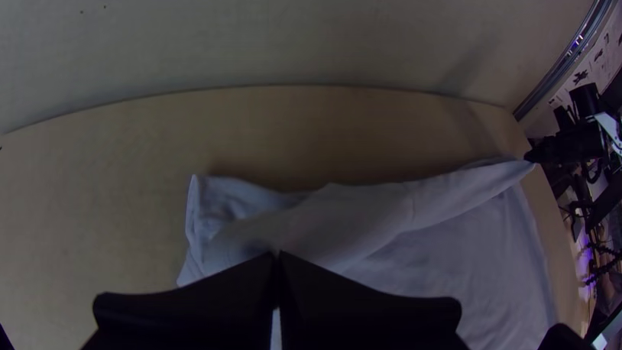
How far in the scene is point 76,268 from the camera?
0.165 m

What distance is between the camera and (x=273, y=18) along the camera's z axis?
282mm

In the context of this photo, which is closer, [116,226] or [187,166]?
[116,226]

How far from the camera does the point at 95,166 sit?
0.724 ft

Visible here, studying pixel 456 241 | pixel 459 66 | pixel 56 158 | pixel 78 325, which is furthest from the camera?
pixel 459 66

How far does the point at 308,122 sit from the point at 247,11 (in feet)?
0.528

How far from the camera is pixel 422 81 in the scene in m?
0.463

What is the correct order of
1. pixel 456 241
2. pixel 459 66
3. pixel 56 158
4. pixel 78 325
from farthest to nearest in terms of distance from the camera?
pixel 459 66 → pixel 456 241 → pixel 56 158 → pixel 78 325

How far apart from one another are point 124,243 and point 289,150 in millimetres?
205

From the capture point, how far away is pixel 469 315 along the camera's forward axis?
26.3 centimetres

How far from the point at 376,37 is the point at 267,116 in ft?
0.679

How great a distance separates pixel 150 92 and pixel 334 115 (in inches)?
10.08

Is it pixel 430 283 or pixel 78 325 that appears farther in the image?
pixel 430 283

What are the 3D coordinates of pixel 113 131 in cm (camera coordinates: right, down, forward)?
(-23.2, -5.6, 24.8)

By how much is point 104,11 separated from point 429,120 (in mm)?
500

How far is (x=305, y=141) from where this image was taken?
0.317 m

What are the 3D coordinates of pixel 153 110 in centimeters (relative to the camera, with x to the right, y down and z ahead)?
(-19.2, -8.4, 27.9)

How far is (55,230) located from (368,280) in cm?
33.6

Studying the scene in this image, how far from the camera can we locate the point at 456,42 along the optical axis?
0.389 m

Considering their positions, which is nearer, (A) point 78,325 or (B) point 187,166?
(A) point 78,325

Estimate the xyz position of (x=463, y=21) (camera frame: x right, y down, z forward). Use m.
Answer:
(0.275, -0.268, 0.345)

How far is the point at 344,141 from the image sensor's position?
0.335 meters

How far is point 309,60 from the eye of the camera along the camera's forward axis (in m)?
0.357
